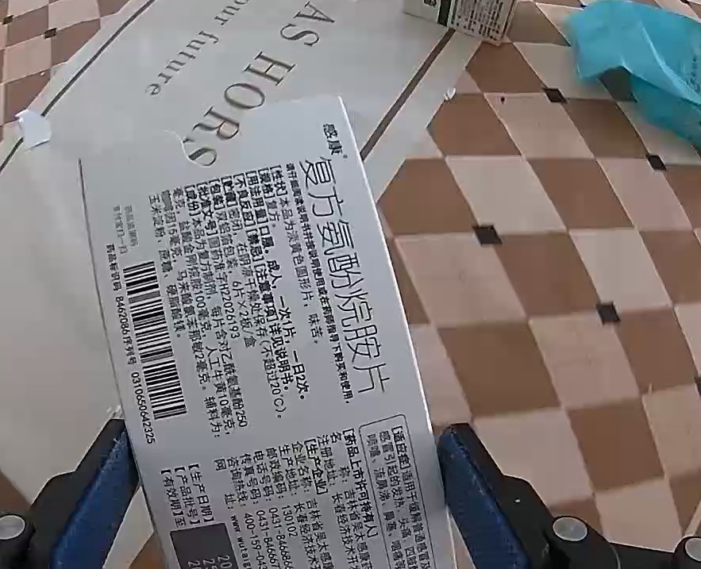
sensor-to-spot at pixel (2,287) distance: 212 mm
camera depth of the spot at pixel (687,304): 214 mm
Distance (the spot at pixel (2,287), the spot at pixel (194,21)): 198 mm
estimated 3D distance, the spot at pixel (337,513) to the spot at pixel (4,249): 227 mm
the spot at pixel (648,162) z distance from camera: 240 mm
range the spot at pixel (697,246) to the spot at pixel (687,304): 36 mm
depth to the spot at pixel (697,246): 224 mm
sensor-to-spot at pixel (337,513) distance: 110 mm
